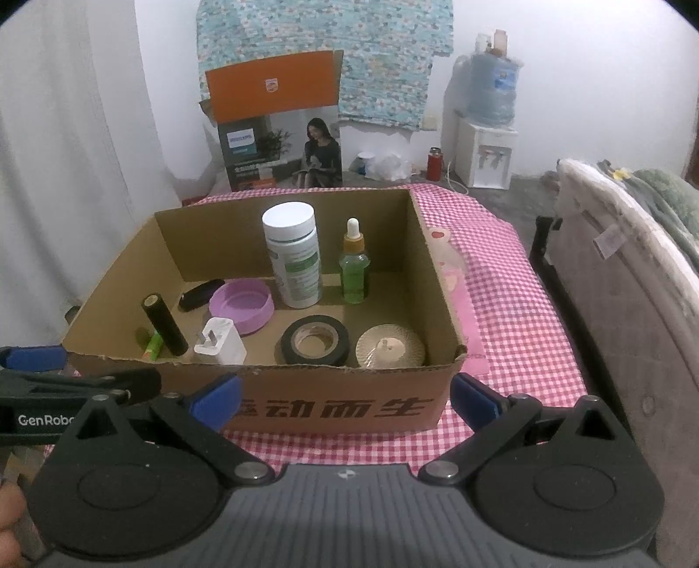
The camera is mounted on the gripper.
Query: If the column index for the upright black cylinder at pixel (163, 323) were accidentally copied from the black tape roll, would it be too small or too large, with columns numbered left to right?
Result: too large
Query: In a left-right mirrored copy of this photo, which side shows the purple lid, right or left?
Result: right
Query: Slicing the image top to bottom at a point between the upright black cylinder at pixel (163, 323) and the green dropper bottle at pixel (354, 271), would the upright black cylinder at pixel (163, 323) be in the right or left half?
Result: left
